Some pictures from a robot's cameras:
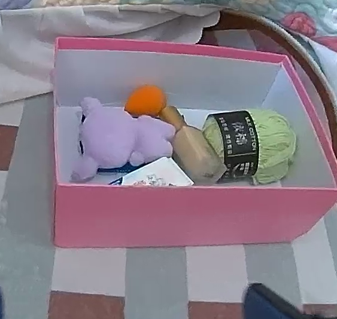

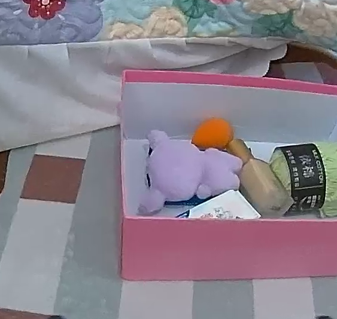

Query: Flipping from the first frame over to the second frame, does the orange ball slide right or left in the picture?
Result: right
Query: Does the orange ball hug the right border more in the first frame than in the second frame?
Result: no
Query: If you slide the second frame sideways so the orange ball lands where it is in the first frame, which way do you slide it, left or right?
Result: left
